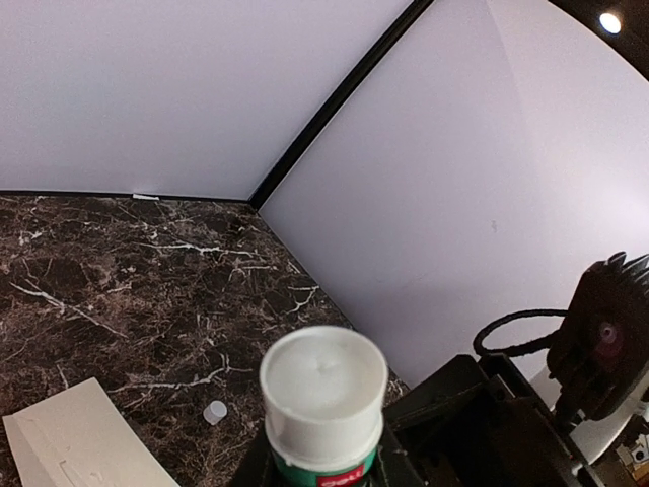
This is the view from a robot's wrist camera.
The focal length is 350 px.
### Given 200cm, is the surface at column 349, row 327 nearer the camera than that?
yep

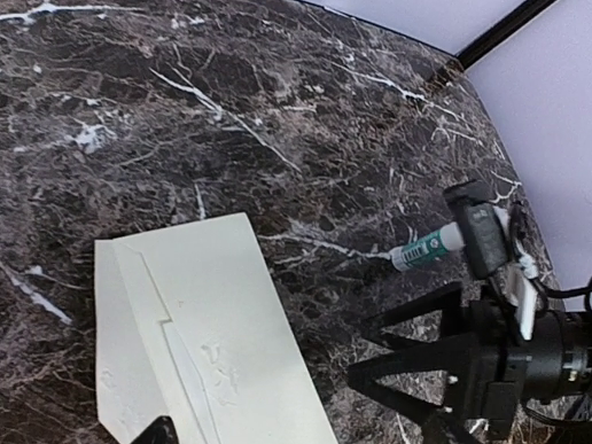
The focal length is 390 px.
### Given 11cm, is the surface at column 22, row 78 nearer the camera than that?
nope

